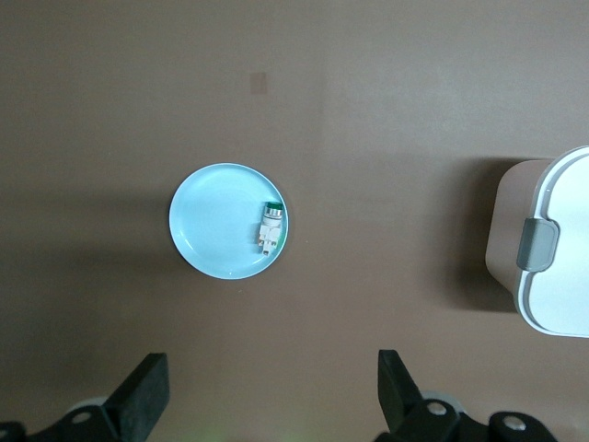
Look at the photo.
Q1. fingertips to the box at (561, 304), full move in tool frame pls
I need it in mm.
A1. 340 mm right, then 61 mm down, then 273 mm forward

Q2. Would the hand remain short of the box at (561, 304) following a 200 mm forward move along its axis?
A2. yes

